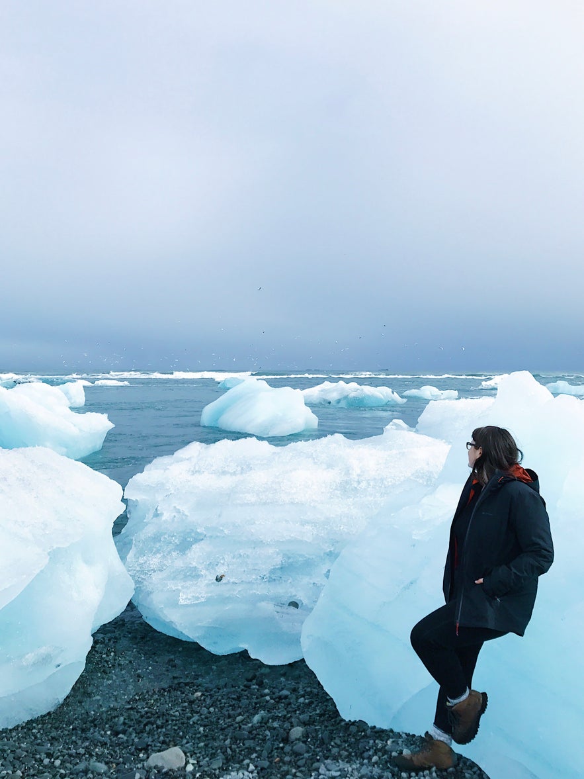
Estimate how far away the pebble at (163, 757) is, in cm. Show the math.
Opposite edges: (146, 762), (185, 757)
Real size ≈ 22.1 cm
Apparent size = √((185 - 146)² + (762 - 757)²) = 39 px
Focal length ≈ 540 px
Distance = focal length × real size / apparent size = 540 × 22.1 / 39 = 306.0 cm
